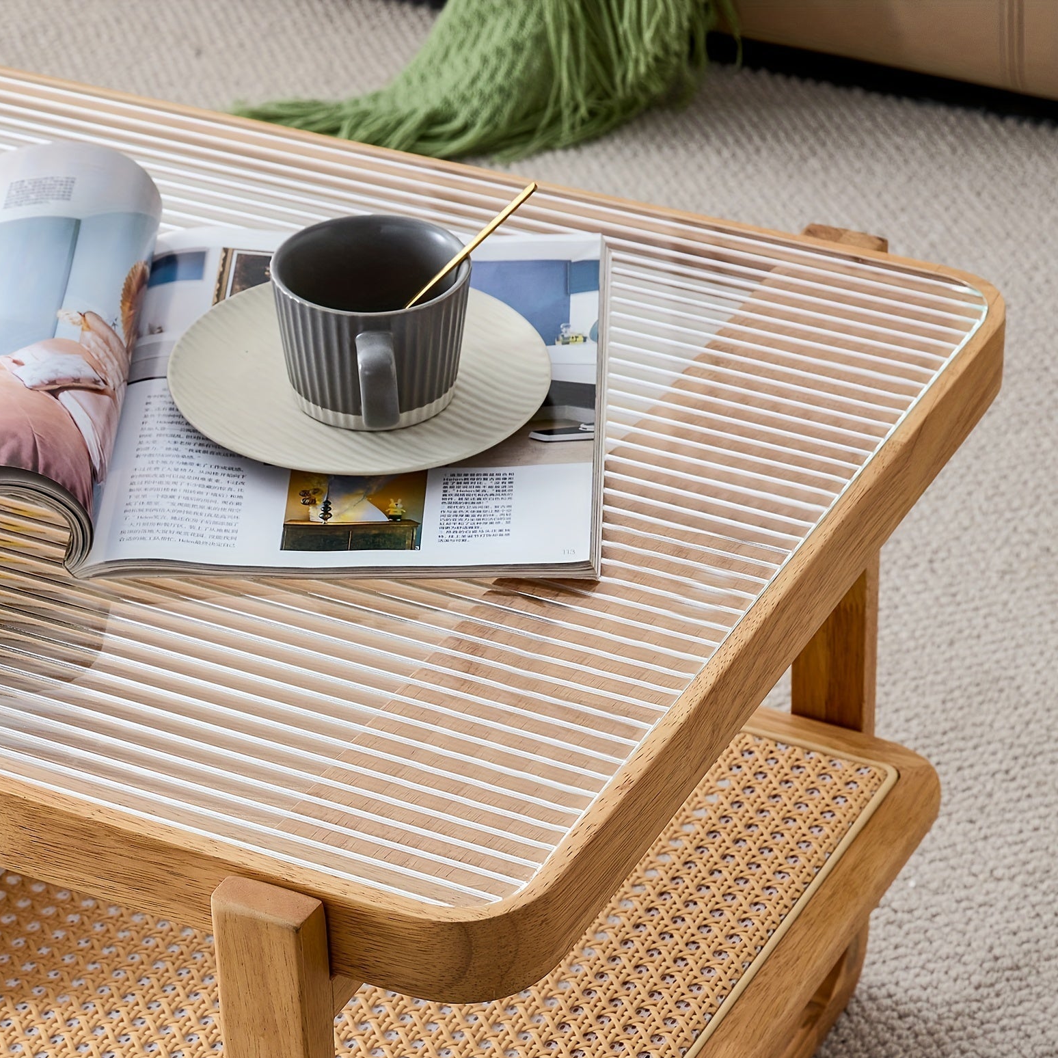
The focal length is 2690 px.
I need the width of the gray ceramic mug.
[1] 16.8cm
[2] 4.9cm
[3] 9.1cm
3
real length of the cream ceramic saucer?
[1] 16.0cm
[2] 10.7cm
1
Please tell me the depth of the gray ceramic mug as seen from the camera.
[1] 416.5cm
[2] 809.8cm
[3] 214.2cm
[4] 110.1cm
4
